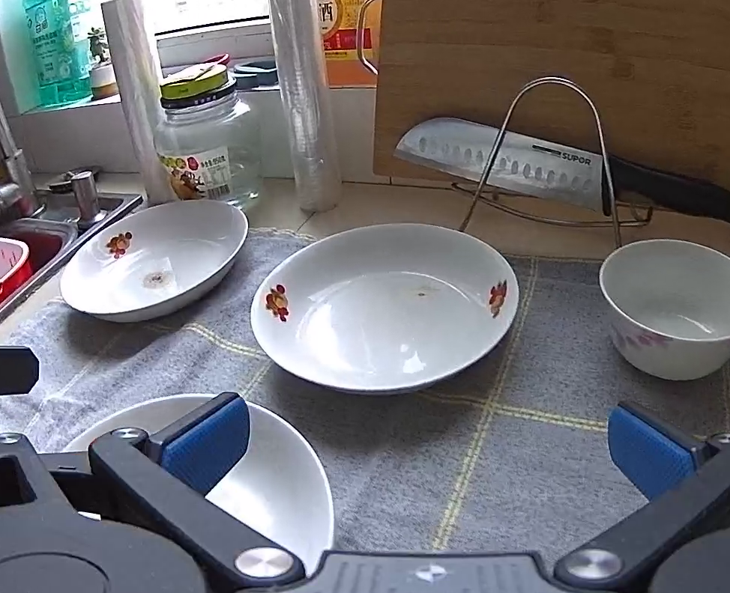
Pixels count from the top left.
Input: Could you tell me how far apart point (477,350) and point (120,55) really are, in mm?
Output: 495mm
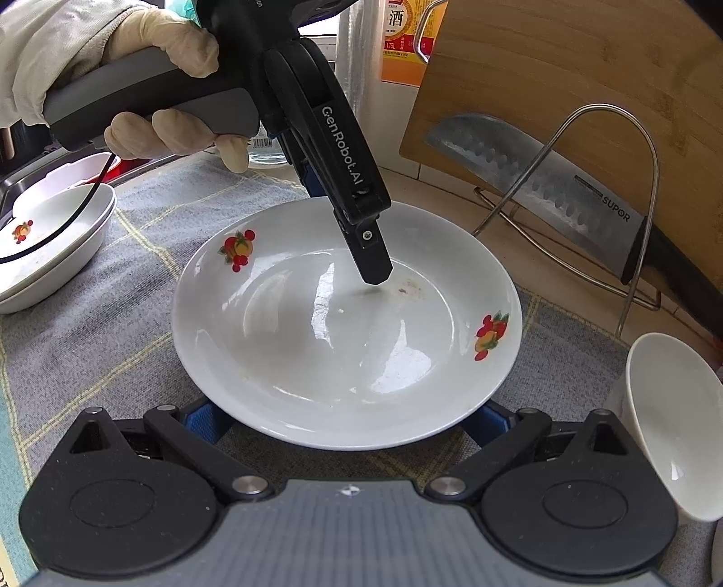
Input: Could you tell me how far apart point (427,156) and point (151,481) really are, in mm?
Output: 270mm
